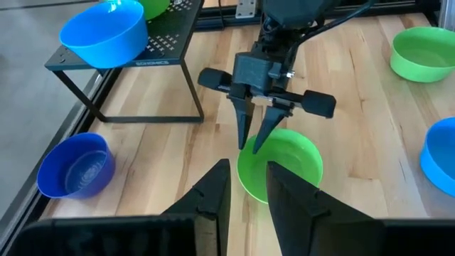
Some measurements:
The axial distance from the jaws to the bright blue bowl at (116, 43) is 21 centimeters.
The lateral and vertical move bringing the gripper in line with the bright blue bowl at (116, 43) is 16 centimeters to the left and 6 centimeters up.
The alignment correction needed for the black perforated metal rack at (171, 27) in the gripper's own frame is 10 centimeters to the left and 9 centimeters up.
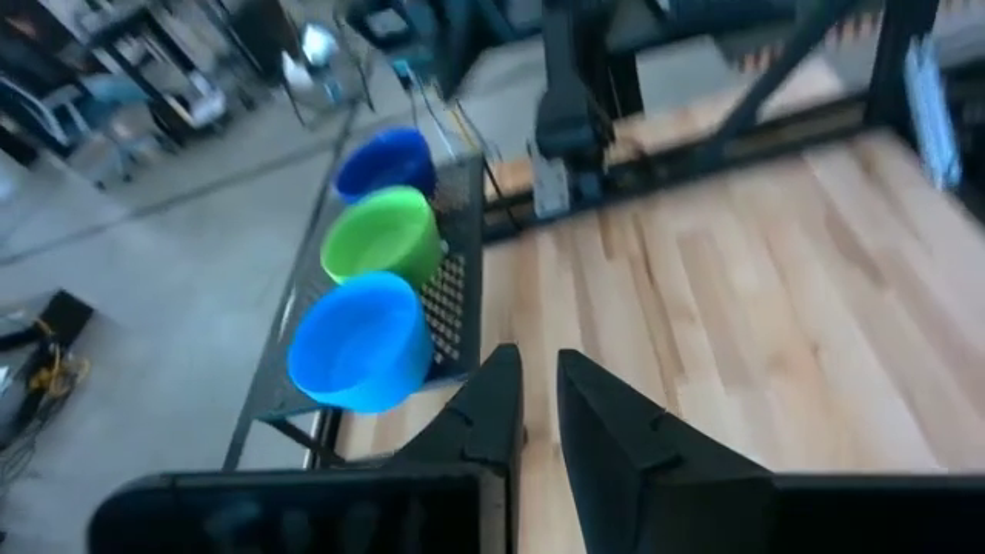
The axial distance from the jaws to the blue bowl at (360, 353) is 32 centimeters.
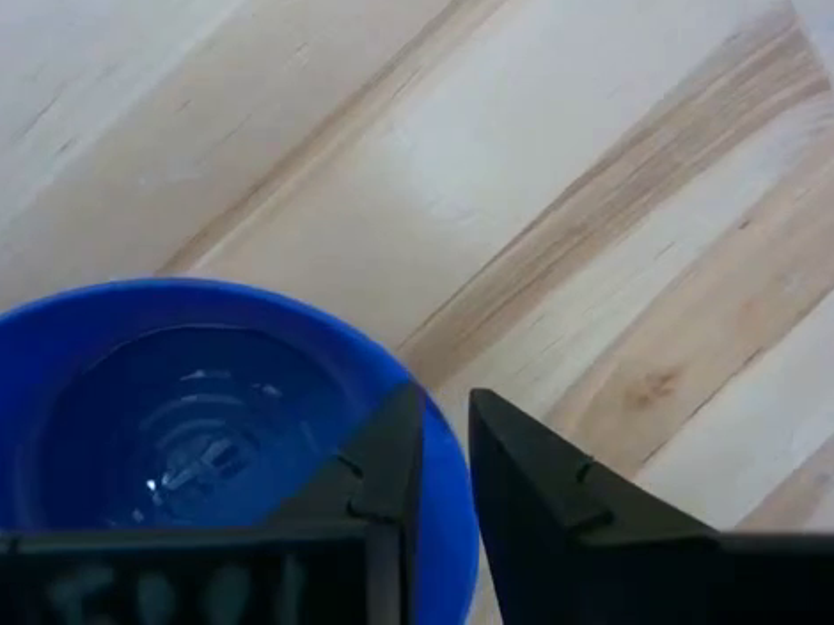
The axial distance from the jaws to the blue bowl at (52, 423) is 3 centimeters.
